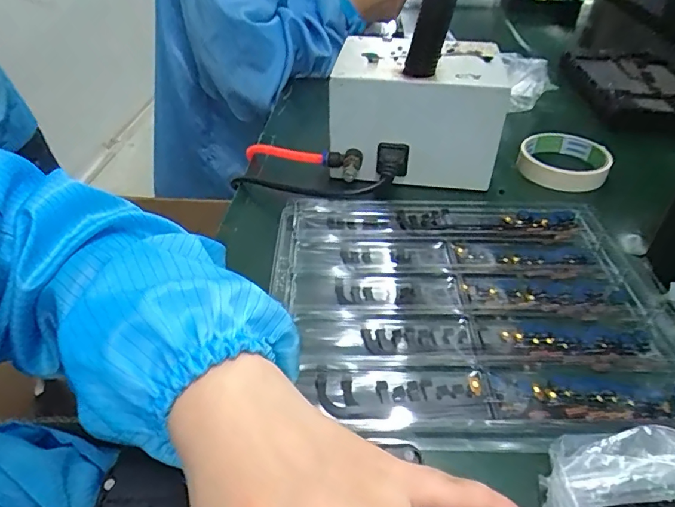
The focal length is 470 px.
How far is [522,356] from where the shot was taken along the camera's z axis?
0.303 m

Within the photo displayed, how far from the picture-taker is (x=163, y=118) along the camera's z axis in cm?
89.3

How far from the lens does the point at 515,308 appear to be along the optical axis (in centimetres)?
33.7

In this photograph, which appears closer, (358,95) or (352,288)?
(352,288)

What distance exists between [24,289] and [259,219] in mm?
244

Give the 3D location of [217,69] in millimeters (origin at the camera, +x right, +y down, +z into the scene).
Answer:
(-170, -259, 670)

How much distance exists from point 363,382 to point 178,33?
0.645 meters

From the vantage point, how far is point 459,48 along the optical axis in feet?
1.577

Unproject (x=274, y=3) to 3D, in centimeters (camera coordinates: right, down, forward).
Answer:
(-8.8, -35.0, 66.4)

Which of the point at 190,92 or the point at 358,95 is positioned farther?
the point at 190,92

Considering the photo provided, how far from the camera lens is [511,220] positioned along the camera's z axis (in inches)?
16.05

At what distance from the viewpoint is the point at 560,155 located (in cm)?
52.1

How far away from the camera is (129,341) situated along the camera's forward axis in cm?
19.7

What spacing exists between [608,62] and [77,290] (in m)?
0.841

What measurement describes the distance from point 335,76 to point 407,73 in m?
0.066

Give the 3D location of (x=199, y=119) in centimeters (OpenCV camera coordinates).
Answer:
(-23.4, -22.8, 80.7)

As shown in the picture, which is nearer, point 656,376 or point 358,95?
point 656,376

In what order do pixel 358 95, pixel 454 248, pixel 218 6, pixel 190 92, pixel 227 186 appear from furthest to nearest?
pixel 227 186, pixel 190 92, pixel 218 6, pixel 358 95, pixel 454 248

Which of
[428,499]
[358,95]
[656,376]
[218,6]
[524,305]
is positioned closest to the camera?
[428,499]

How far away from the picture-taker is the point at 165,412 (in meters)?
0.190

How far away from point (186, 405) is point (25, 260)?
14.7 cm

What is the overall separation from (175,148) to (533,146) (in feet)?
2.158

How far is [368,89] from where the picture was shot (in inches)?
16.34
